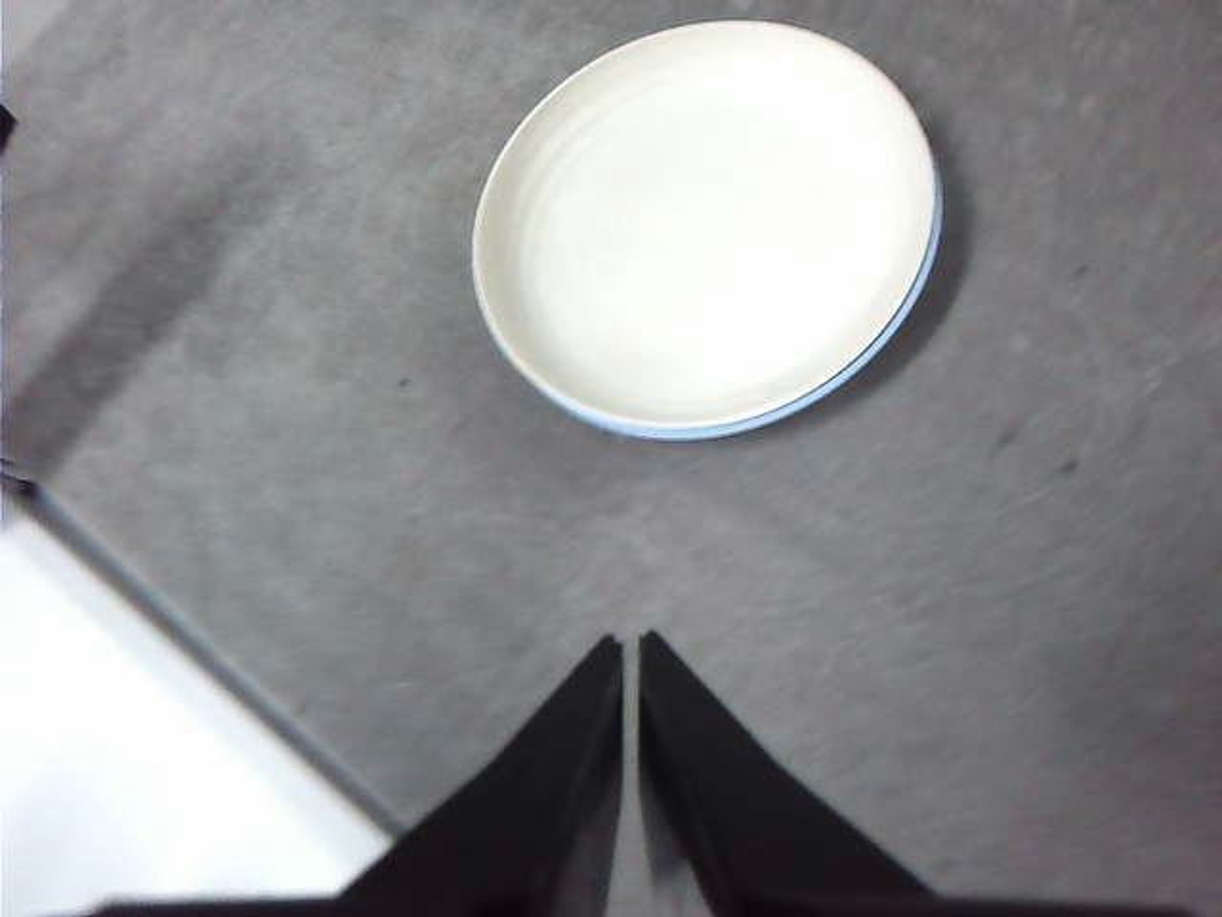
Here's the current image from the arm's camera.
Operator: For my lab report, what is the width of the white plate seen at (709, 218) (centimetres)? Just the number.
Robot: 20.4
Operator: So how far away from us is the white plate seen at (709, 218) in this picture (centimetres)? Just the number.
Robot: 40.6
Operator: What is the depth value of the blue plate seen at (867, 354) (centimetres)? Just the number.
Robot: 34.1
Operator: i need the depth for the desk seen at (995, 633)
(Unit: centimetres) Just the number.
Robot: 31.1
